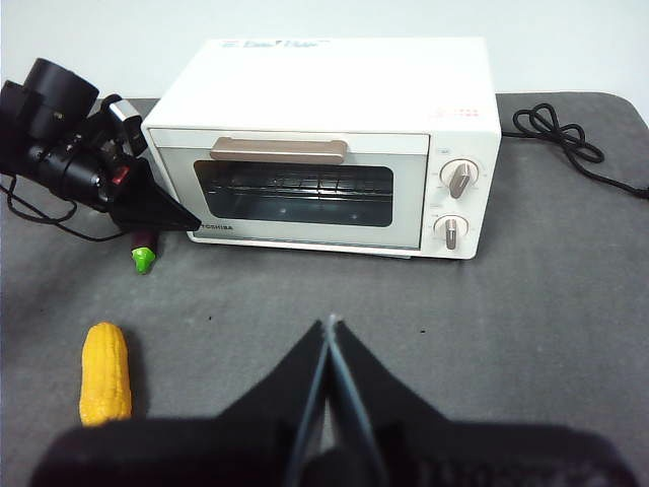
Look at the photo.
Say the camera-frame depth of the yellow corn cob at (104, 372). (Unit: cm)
Roughly 45.6 cm.
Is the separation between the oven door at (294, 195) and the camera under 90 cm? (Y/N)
Y.
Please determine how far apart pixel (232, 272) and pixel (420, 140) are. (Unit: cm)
Roughly 29.5 cm.
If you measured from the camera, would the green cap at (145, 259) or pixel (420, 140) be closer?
Pixel (420, 140).
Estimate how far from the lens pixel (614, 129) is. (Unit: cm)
Roughly 75.6 cm.
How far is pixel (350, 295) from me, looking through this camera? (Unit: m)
Roughly 0.553 m.
